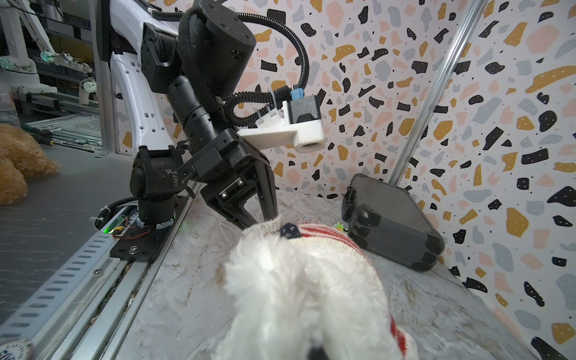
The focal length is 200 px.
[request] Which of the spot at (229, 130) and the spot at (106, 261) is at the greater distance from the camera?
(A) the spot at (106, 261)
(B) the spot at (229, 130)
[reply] A
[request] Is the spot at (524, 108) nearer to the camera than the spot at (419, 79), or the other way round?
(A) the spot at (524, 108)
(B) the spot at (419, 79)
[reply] A
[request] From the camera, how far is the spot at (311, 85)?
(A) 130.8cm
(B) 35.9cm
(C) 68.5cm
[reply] C
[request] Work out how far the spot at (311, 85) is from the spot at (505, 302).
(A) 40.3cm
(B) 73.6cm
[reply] B
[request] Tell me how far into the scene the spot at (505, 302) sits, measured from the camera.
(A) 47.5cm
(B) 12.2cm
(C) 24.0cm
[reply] A
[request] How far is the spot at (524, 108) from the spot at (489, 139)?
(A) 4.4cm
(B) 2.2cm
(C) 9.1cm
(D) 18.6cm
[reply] C
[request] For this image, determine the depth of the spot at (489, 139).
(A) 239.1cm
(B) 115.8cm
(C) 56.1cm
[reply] C
